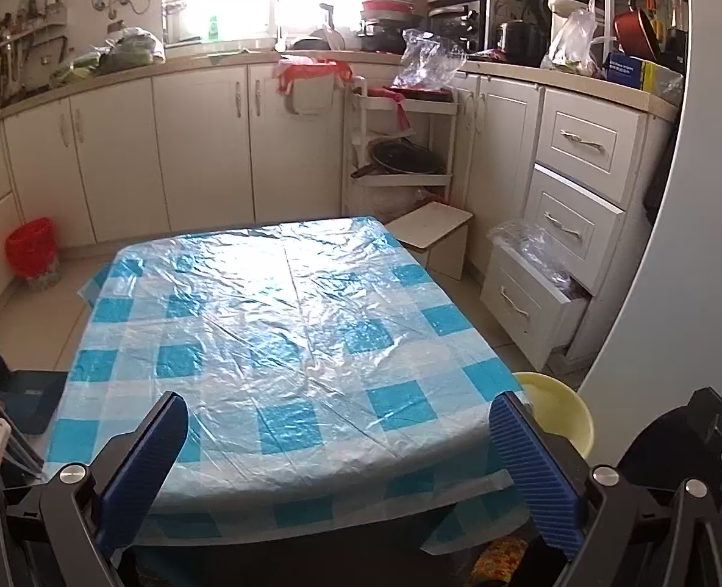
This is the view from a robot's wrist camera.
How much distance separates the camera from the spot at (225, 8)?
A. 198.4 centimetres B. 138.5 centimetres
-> B
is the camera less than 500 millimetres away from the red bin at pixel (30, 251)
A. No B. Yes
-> A
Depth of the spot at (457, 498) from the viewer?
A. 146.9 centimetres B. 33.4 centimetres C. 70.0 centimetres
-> B
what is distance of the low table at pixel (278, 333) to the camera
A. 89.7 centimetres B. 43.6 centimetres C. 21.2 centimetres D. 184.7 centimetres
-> B
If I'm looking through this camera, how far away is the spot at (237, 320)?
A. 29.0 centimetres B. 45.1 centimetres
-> B
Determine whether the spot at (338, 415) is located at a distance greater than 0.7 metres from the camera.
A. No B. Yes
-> A
